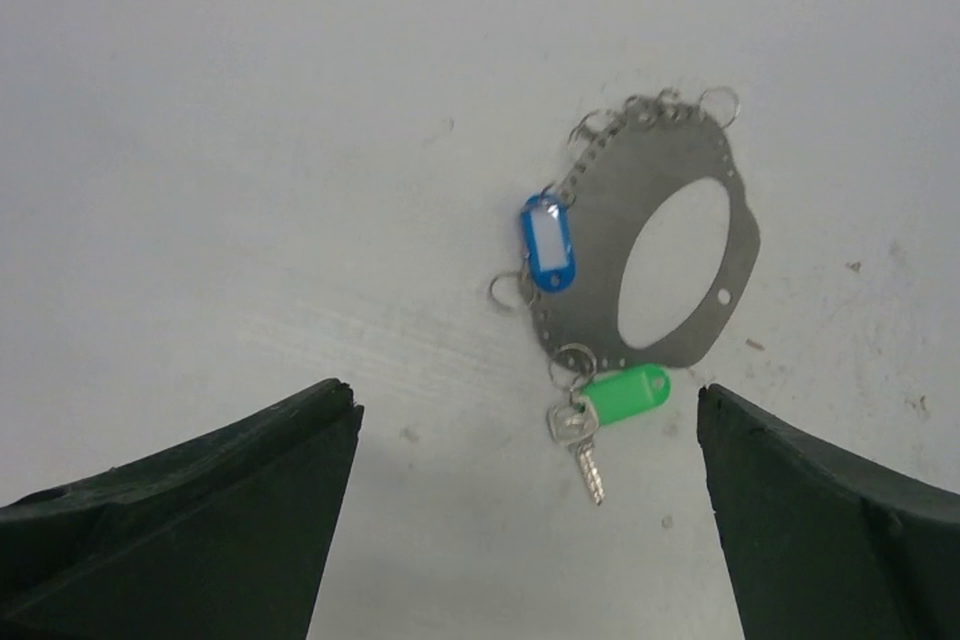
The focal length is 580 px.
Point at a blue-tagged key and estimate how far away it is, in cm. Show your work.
Location: (544, 223)
Edge pixels: (540, 193), (555, 291)
Span in pixels = √((555 - 540)² + (291 - 193)²) = 99 px
Actual span ≈ 4.9 cm
Depth = focal length · actual span / span in pixels = 580 · 4.9 / 99 = 28.7 cm
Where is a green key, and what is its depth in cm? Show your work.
Location: (631, 392)
Edge pixels: (593, 406), (668, 378)
Span in pixels = √((668 - 593)² + (406 - 378)²) = 80 px
Actual span ≈ 4.1 cm
Depth = focal length · actual span / span in pixels = 580 · 4.1 / 80 = 29.7 cm
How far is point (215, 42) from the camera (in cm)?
26.4
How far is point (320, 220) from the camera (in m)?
0.27
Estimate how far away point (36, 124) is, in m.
0.24
